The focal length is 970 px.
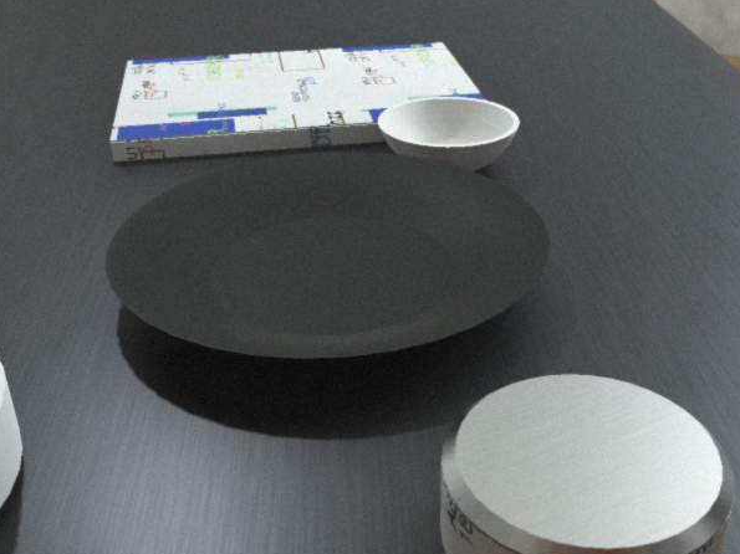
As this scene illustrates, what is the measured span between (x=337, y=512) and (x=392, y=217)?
0.670ft

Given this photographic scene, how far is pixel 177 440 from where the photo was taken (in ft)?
1.138

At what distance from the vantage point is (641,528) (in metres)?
0.252

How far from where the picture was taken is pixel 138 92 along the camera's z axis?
0.638 meters

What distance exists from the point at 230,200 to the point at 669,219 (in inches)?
8.78

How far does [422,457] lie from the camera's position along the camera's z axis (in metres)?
0.333

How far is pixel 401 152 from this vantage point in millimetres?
529

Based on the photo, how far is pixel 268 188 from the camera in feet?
1.637

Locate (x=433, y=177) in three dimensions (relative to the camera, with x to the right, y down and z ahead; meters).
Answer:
(0.033, -0.052, 0.497)

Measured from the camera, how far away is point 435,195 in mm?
488

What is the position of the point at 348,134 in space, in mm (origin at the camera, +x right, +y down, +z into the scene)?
(-13, -86, 583)

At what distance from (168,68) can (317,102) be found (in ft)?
0.426

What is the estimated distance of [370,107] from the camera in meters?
0.604
